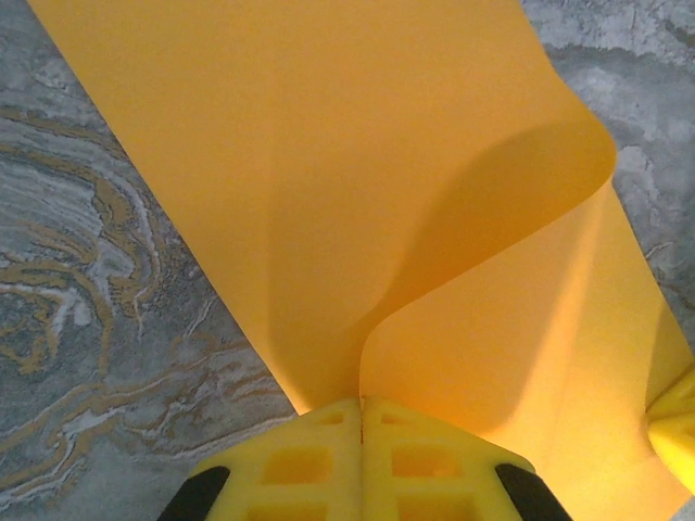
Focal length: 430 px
Query: is the spot at pixel [319, 249] further away than 5 cm from cam
[a] No
[b] Yes
Result: [b]
Query: Report the point-to-point distance between the spot at pixel [215, 141] and the spot at pixel [104, 488].
[a] 3 cm
[b] 7 cm
Result: [b]
Query: How far away does the spot at pixel [104, 488] sit from the point where this was shot?
[a] 9 cm
[b] 4 cm
Result: [a]
Query: The spot at pixel [628, 394] vs the spot at pixel [215, 141]: how much deeper into the scene is the first?
[a] 5 cm
[b] 3 cm
Result: [b]
Query: Estimate the camera's range to the spot at pixel [24, 361].
[a] 12 cm
[b] 19 cm
[c] 8 cm
Result: [c]
Query: Please give distance of the spot at pixel [173, 432] from the spot at pixel [628, 394].
[a] 12 cm
[b] 31 cm
[c] 19 cm
[d] 50 cm
Result: [a]
Query: Can you tell how far the spot at pixel [173, 432] is from the camera?
[a] 16 cm
[b] 9 cm
[c] 5 cm
Result: [b]
Query: What's the depth of the spot at pixel [288, 229] in this frame?
[a] 9 cm
[b] 19 cm
Result: [a]
